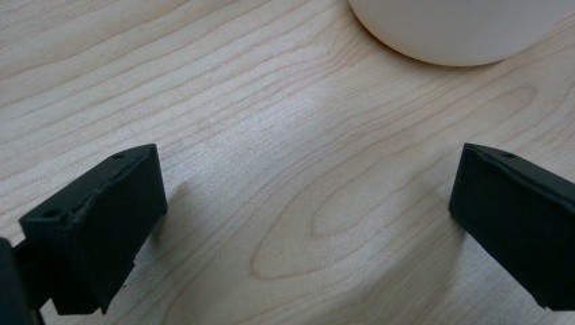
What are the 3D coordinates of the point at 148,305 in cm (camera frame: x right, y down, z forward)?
(-3.9, 4.1, 8.3)

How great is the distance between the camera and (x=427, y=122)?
0.350ft

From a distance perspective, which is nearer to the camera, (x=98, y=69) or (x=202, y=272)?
(x=202, y=272)

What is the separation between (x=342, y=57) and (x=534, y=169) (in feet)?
0.247

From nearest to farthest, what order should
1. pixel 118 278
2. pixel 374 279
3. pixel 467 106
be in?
1. pixel 118 278
2. pixel 374 279
3. pixel 467 106

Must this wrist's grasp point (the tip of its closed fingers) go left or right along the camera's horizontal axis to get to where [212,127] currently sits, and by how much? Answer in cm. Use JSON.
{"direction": "left", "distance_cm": 3.7}

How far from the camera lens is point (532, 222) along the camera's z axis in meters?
0.062

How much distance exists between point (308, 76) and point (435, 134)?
0.169ft

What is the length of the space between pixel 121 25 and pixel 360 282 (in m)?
0.135

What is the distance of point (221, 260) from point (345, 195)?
4.4 cm

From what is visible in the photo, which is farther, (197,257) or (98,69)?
(98,69)

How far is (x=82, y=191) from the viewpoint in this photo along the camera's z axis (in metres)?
0.061

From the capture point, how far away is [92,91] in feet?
0.360

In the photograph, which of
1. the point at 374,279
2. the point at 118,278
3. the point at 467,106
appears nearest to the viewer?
the point at 118,278

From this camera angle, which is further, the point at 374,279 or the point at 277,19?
the point at 277,19

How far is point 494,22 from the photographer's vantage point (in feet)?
0.321

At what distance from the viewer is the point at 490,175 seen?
0.234 ft

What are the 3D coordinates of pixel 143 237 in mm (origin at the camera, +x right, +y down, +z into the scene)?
(-36, 19, 74)

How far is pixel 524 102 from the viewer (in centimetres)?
11.1

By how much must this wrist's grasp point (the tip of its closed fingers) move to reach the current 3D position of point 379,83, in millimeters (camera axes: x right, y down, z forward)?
(25, -37, 1)

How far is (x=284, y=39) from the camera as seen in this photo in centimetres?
12.1

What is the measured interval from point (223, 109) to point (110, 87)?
1.75 inches

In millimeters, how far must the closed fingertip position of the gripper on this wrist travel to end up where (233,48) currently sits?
62

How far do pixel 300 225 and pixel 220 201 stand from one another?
1.06 inches

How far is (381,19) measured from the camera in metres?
0.113

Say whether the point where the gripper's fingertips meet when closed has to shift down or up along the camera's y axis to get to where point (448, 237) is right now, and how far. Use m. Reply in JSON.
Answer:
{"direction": "down", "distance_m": 0.017}

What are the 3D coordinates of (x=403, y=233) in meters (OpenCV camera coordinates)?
(0.037, 0.022, 0.091)
